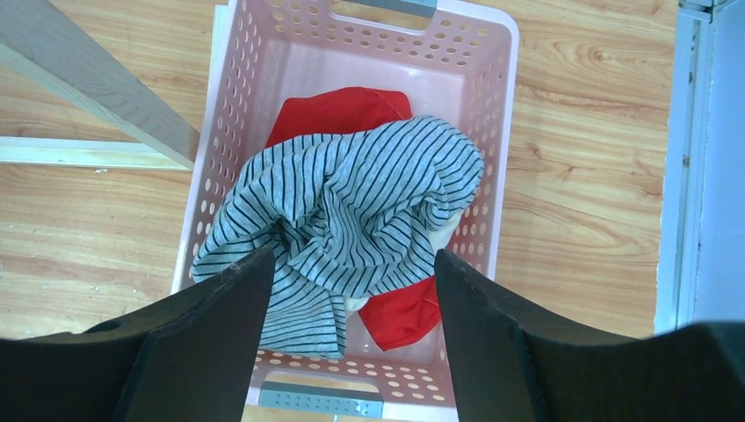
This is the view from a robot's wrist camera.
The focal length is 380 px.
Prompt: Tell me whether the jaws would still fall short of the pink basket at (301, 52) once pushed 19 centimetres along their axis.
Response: Yes

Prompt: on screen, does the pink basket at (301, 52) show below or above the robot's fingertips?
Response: Above

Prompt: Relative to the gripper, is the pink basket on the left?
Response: Yes

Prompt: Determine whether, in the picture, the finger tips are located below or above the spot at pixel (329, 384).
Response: Above

